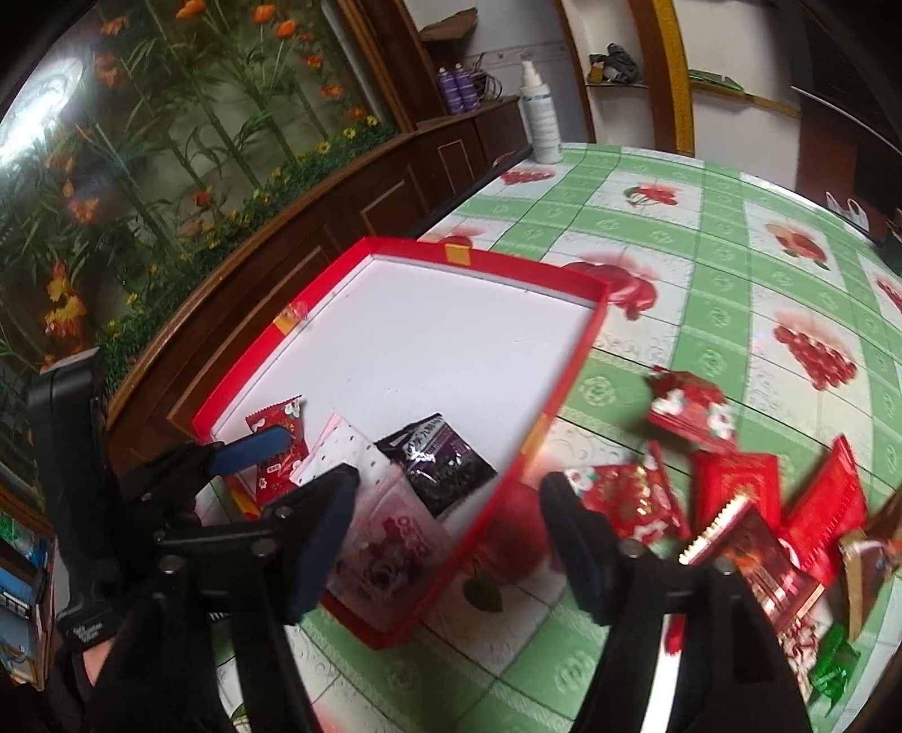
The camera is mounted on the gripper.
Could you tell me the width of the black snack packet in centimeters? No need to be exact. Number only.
5

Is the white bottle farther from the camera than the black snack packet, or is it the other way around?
white bottle

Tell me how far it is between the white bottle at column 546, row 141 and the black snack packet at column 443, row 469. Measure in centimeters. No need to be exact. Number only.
50

